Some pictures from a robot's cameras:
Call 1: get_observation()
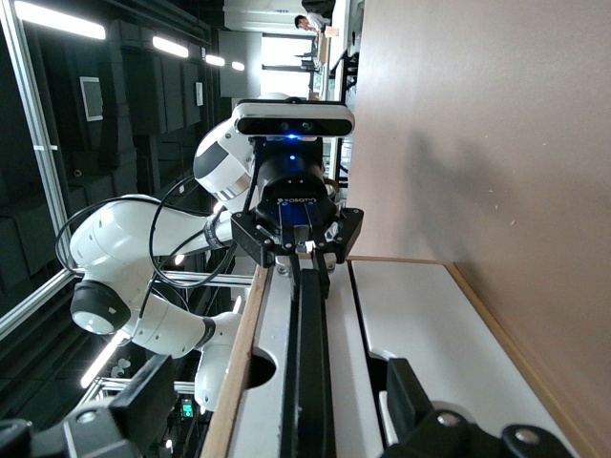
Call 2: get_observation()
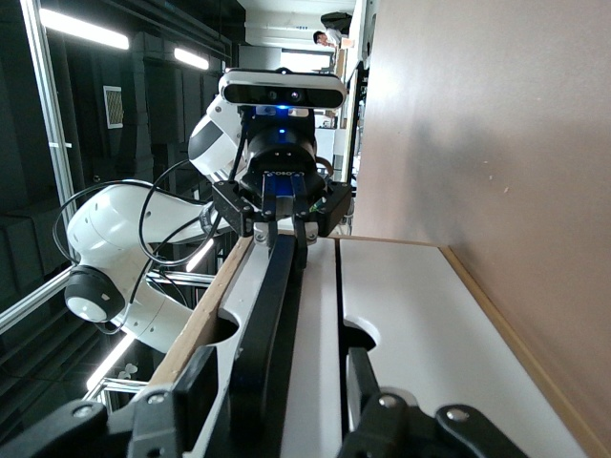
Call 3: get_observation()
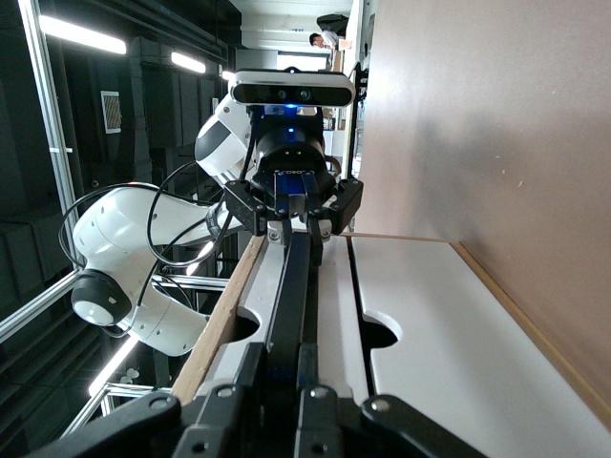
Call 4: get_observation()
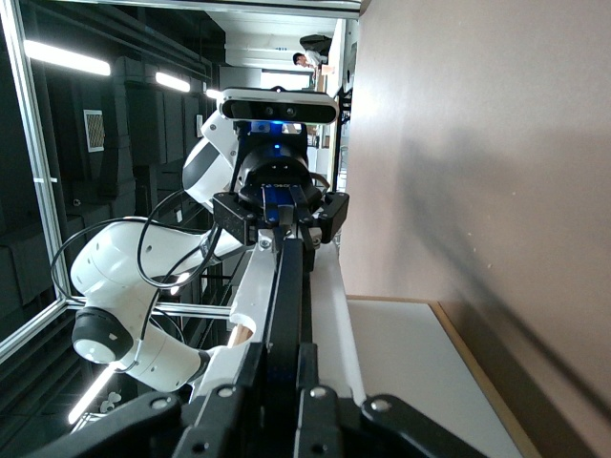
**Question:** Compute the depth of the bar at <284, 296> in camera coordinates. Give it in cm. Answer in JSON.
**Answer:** {"answer_cm": 18.9}

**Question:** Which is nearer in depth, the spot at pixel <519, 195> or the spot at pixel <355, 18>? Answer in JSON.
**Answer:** {"answer": "spot at pixel <519, 195>"}

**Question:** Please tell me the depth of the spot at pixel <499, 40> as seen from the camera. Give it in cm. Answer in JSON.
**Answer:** {"answer_cm": 30.1}

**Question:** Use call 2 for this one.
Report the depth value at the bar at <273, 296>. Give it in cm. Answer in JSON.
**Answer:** {"answer_cm": 19.3}

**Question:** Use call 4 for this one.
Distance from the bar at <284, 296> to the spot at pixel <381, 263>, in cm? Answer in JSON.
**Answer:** {"answer_cm": 53.1}

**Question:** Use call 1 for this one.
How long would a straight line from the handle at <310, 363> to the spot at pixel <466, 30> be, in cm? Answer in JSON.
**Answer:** {"answer_cm": 38.5}

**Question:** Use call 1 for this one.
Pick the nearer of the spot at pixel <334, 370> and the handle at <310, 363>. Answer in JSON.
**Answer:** {"answer": "handle at <310, 363>"}

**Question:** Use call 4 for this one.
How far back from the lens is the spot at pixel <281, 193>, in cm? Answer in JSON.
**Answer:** {"answer_cm": 31.8}

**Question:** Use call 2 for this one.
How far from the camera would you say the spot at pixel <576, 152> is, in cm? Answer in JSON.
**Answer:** {"answer_cm": 19.5}

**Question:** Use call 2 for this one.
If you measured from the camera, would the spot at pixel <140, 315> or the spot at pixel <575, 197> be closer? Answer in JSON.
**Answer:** {"answer": "spot at pixel <575, 197>"}

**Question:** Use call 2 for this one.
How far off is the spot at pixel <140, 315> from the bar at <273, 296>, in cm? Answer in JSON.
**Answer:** {"answer_cm": 64.1}

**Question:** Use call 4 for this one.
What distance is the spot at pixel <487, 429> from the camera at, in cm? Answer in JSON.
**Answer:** {"answer_cm": 23.4}

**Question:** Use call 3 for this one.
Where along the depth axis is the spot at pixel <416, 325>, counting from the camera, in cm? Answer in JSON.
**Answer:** {"answer_cm": 22.2}

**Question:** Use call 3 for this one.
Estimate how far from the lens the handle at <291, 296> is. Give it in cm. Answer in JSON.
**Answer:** {"answer_cm": 19.5}

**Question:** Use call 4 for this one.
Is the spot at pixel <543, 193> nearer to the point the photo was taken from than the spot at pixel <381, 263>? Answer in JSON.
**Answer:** {"answer": true}

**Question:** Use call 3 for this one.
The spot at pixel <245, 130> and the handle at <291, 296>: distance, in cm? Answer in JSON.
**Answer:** {"answer_cm": 27.0}

